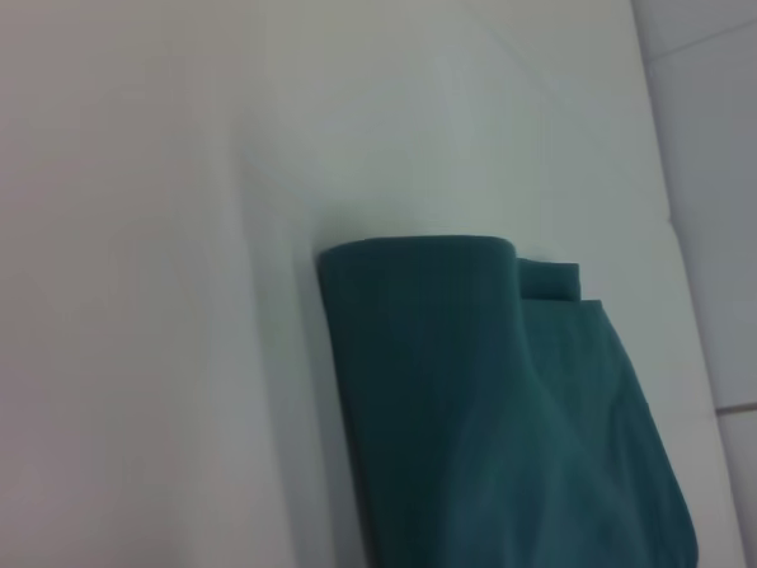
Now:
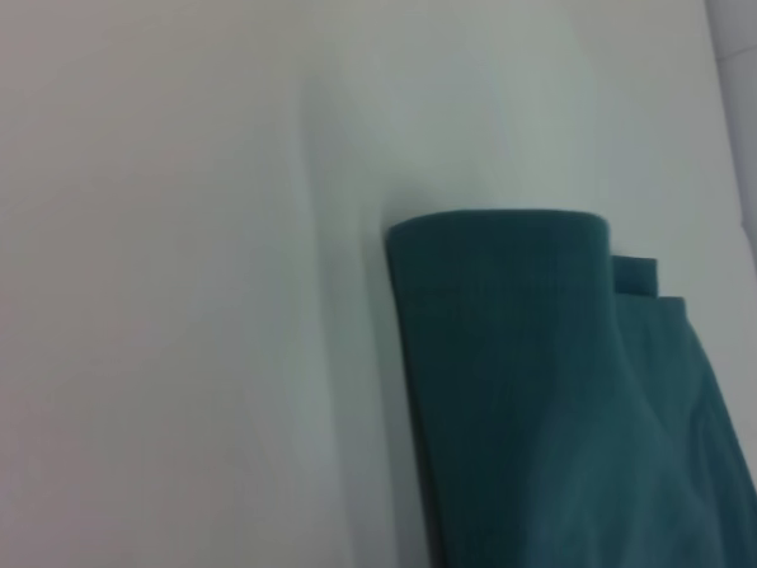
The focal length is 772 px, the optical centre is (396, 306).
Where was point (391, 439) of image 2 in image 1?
[324, 443]
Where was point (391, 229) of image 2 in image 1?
[321, 254]
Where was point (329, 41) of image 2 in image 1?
[259, 83]
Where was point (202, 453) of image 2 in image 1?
[149, 465]
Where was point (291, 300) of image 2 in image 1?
[228, 324]
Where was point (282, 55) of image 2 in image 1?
[214, 100]
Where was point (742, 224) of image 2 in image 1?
[672, 220]
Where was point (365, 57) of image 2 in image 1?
[293, 95]
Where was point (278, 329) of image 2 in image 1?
[216, 351]
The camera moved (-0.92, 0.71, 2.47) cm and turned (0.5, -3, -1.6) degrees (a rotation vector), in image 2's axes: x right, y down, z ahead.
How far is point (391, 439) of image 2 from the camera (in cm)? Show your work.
In image 1: (324, 443)
Lens distortion: small
Corrected for the turn = (324, 443) rotated by (-0.5, 3, 1.6) degrees = (361, 448)
Parallax in x = 361 - 391 = -30 px
Pixels from centre = 361 - 396 = -35 px
Depth = (focal length * move right - pixels from centre * move ahead) / parallax = (772 * (-0.92) - (-35) * 2.47) / (-30) = (-710.24 - (-86.45)) / (-30) = -623.79 / (-30) = 20.8 cm
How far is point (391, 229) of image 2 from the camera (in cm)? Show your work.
In image 1: (321, 254)
Lens distortion: small
Corrected for the turn = (321, 254) rotated by (-0.5, 3, 1.6) degrees = (363, 259)
Parallax in y = 259 - 229 = 30 px
Pixels from centre = 259 - 306 = -47 px
Depth = (focal length * move down - pixels from centre * move ahead) / parallax = (772 * 0.71 - (-47) * 2.47) / 30 = (548.12 - (-116.09)) / 30 = 664.21 / 30 = 22.1 cm
